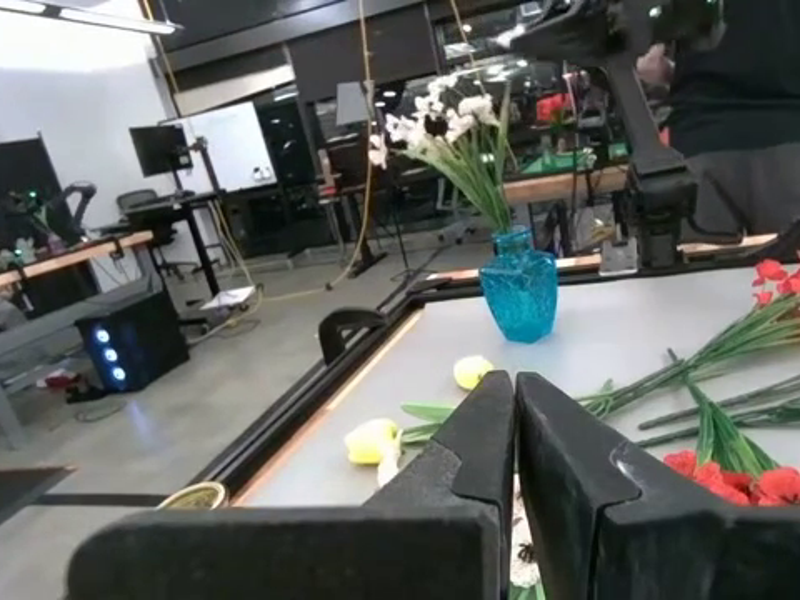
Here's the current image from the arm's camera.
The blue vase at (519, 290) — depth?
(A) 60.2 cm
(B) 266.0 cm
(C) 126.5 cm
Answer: (A) 60.2 cm
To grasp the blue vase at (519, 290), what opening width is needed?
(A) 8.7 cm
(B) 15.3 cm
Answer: (A) 8.7 cm
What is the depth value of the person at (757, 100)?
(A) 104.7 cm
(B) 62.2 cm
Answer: (A) 104.7 cm
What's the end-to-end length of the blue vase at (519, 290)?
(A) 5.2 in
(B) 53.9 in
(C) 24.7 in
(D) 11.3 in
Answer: (A) 5.2 in
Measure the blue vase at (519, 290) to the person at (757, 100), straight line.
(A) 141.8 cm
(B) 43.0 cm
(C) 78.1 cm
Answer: (C) 78.1 cm
